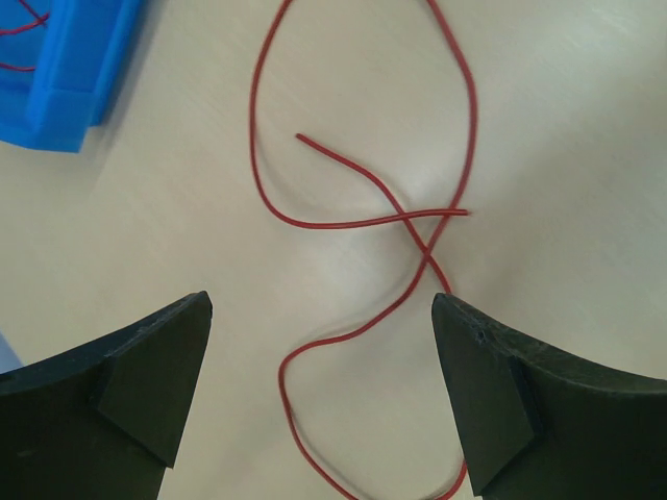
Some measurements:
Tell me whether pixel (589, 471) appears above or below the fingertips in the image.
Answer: below
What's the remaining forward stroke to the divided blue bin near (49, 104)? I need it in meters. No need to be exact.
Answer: 0.14
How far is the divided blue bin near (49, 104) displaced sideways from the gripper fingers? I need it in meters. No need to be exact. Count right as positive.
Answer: -0.17
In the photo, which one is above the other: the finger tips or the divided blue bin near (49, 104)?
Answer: the divided blue bin near (49, 104)
